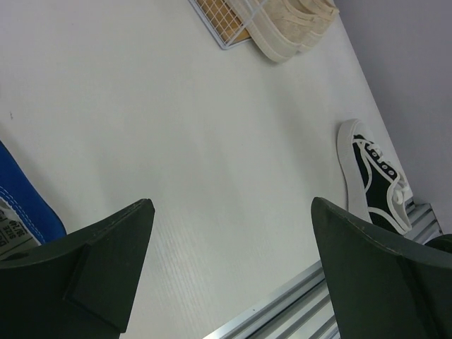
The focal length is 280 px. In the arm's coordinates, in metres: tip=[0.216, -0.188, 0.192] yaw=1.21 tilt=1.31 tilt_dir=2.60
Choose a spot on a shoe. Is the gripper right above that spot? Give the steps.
Shoe: pixel (377, 187)
Where the gripper would land: (138, 242)
Offset right in the image ≈ 0.371 m
Offset up in the image ≈ 0.111 m
Image right, in the arm's axes = (cos(yaw), sin(yaw)) = (cos(1.21), sin(1.21)) = (0.353, 0.936)
Image up, in the arm's axes = (-sin(yaw), cos(yaw)) = (-0.936, 0.353)
Move = offset right * image right + offset up * image up = 0.371 * (0.353, 0.936) + 0.111 * (-0.936, 0.353) = (0.027, 0.386) m
Goal = tip + move = (0.216, -0.188) + (0.027, 0.386) = (0.243, 0.198) m
Length of the move = sqrt(0.027^2 + 0.386^2) = 0.387 m
Lined up (within 0.02 m)? 0.387 >= 0.02, so no
